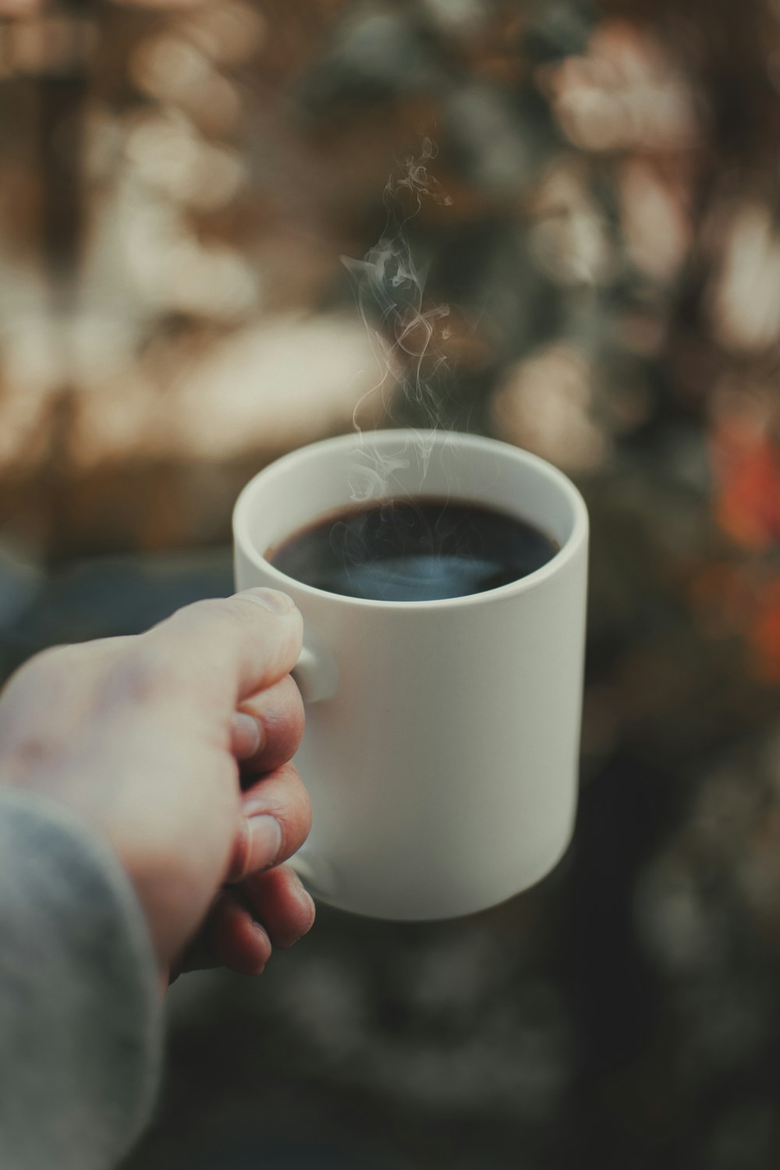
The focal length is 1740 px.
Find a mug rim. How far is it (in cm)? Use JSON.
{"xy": [433, 437], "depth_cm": 43.4}
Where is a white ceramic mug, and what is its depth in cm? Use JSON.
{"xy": [430, 683], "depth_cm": 37.8}
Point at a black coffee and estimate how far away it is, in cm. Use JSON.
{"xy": [413, 551], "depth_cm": 42.2}
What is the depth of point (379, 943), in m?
0.627
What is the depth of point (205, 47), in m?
0.566
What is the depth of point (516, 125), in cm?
49.3
